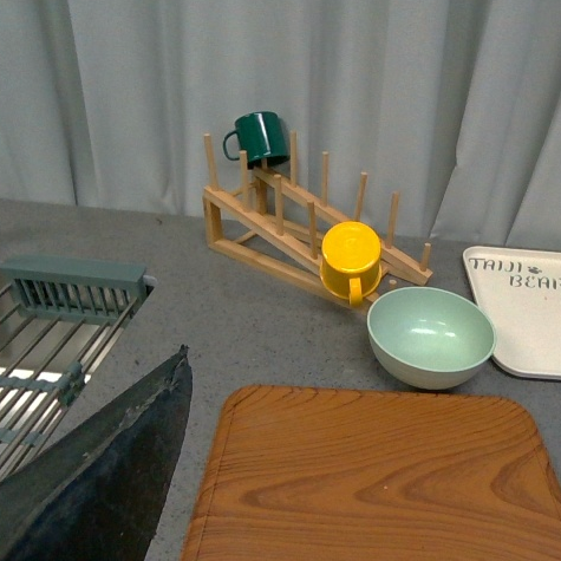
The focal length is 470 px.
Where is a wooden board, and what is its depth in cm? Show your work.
Pixel: (377, 478)
Edges: (204, 473), (554, 473)
Span in pixels = 554 − 204 = 350 px
Real span ≈ 30.2 cm
Depth = focal length × real span / span in pixels = 470 × 30.2 / 350 = 40.6 cm
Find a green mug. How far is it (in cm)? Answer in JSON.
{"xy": [259, 138], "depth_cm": 67.4}
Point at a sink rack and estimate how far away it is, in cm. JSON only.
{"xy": [34, 347], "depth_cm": 60.7}
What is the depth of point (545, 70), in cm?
64.0
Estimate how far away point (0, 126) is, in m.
0.734
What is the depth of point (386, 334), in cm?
53.1
